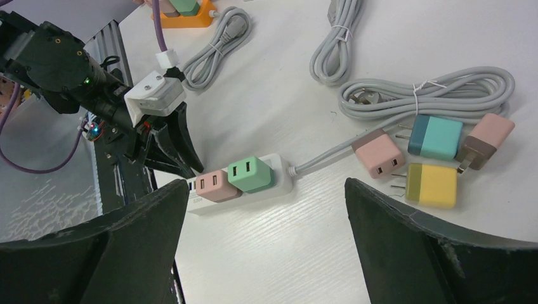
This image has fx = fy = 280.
(1) Looking at the picture, what's the actual width of the green plug at [251, 174]?
Solution: approximately 54 millimetres
(2) How wide is the small dusty-pink plastic plug at [380, 155] where the fingers would close on it?
Solution: approximately 40 millimetres
(3) What's the 3D distance the green plug at [251, 174] to the small dusty-pink plastic plug at [380, 155]?
Solution: approximately 145 millimetres
(4) How far is the pink plug at [486, 137] from me, looking through this camera?
Solution: approximately 259 millimetres
